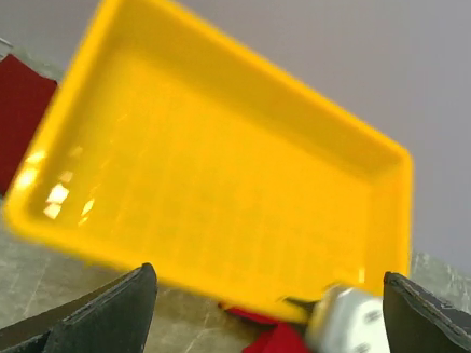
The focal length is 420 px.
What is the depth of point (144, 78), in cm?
40.8
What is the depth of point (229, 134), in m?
0.44
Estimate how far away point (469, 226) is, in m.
0.88
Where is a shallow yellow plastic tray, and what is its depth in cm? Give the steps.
Position in the image: (182, 155)
Edge pixels: (55, 96), (407, 269)
Size in pixels = sqrt((407 - 55)^2 + (269 - 96)^2) = 392 px
True size ≈ 39.2 cm
Distance from the camera = focal length * true size / size in pixels = 420 * 39.2 / 392 = 42.0 cm
